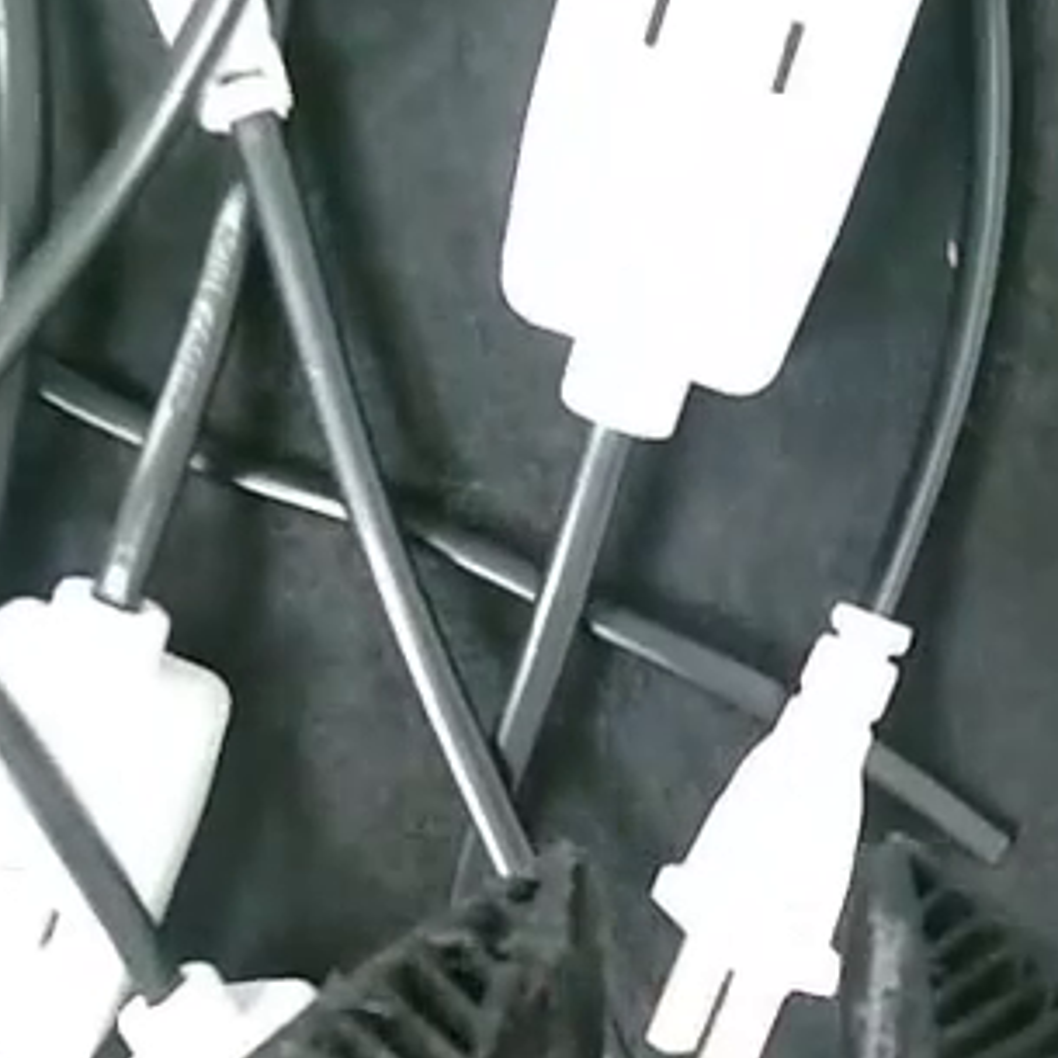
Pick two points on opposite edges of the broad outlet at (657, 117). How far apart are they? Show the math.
Actual span: about 2.9 cm
Endpoints: (536, 85), (857, 172)
Span in the image = sqrt((857 - 536)^2 + (172 - 85)^2) = 333 px
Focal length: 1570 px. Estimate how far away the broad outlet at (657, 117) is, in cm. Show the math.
Distance from the camera = focal length * actual span / span in the image = 1570 * 2.9 / 333 = 13.7 cm
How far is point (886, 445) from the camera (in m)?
0.165
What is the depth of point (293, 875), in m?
0.189
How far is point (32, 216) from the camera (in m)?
0.164
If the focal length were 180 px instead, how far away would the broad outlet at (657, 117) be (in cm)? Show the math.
Distance from the camera = focal length * actual span / span in the image = 180 * 2.9 / 333 = 1.6 cm
